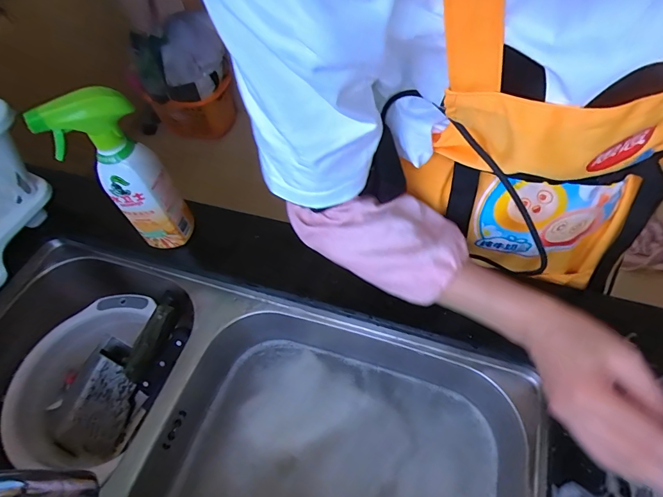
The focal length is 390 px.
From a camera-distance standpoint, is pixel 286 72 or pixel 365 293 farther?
pixel 365 293

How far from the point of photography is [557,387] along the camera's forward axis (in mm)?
290

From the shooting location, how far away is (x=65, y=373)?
60.3 cm

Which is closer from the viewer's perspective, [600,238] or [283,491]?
[600,238]

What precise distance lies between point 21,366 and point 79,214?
24.3 centimetres

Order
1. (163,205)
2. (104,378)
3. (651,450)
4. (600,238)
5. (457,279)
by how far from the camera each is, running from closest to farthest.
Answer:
(651,450) → (457,279) → (600,238) → (163,205) → (104,378)

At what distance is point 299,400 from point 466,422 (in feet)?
0.75

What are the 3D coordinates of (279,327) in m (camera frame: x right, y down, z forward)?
(-0.074, 0.113, 0.555)

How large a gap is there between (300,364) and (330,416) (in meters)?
0.09

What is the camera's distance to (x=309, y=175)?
11.15 inches

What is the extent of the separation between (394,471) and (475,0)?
50.5cm

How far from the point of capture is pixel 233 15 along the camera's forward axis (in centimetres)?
19.7

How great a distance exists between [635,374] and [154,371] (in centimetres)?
53.3

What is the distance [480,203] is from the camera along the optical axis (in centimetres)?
37.9

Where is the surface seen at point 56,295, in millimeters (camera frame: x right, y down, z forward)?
(-416, 71, 587)

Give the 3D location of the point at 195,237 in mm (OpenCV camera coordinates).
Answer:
(-198, -16, 564)

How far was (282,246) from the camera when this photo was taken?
0.54 meters

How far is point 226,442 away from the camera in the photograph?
0.52 m

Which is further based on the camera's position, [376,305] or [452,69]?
[376,305]

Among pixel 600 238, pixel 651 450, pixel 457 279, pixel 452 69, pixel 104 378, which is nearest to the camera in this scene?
pixel 452 69

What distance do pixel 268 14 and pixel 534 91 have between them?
0.482 ft

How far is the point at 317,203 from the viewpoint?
30.9 centimetres

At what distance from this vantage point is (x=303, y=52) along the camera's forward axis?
193 millimetres
